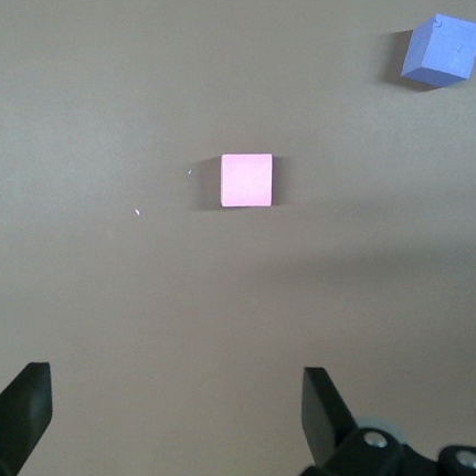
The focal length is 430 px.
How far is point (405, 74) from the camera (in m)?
0.55
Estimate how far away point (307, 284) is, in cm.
59.6
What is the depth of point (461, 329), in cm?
60.3
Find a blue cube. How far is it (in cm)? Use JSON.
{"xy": [445, 44], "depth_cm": 49.7}
